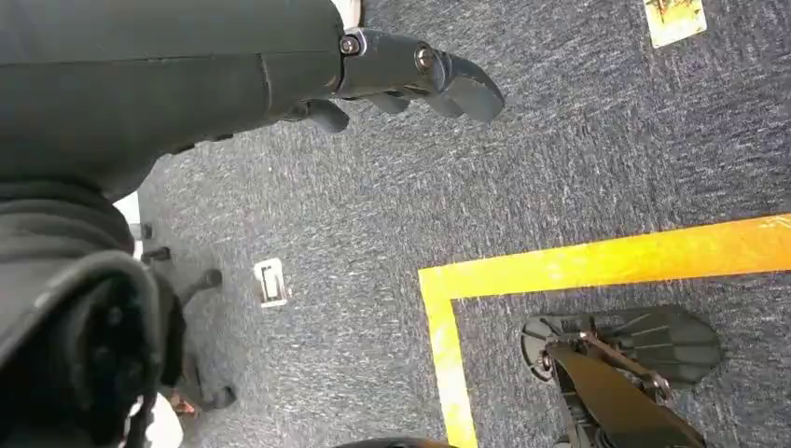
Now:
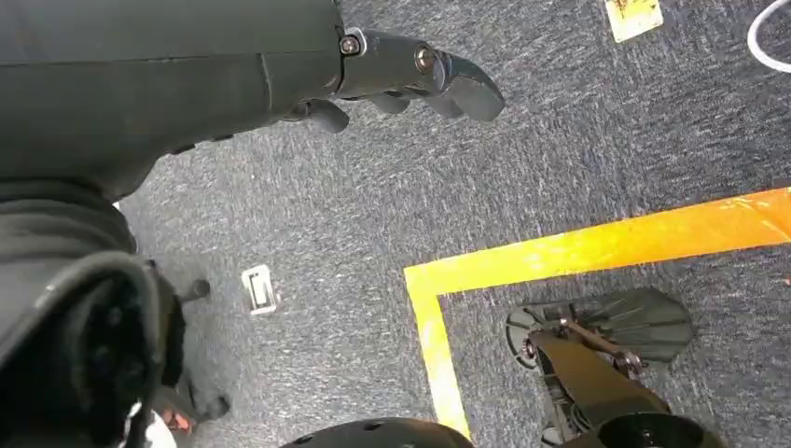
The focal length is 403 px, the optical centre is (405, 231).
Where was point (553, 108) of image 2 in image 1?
[583, 114]
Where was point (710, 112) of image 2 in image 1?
[752, 125]
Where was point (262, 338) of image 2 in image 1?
[271, 331]
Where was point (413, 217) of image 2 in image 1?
[431, 219]
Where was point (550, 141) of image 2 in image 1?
[578, 147]
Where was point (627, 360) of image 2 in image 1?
[654, 383]
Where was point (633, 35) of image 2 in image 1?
[673, 40]
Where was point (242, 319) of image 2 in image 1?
[252, 311]
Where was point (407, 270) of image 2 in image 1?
[421, 272]
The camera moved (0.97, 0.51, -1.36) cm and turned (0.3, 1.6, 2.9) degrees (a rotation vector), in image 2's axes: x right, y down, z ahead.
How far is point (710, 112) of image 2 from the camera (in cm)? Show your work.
Same point in image 1: (752, 125)
Lens distortion: small
Corrected for the turn = (752, 125) rotated by (-0.3, -1.6, -2.9) degrees = (727, 113)
Shift in x = 727 - 710 = 17 px
Pixels from centre = 727 - 405 = 322 px
Depth = (focal length * move right - pixels from centre * move ahead) / shift = (403 * 0.97 - 322 * (-1.36)) / 17 = (390.91 - (-437.92)) / 17 = 828.83 / 17 = 48.8 cm
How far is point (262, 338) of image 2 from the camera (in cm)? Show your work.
Same point in image 1: (271, 331)
Lens distortion: small
Corrected for the turn = (271, 331) rotated by (-0.3, -1.6, -2.9) degrees = (264, 341)
Shift in y = 341 - 338 = 3 px, too small to triangulate
Depth ~ 104.1 cm
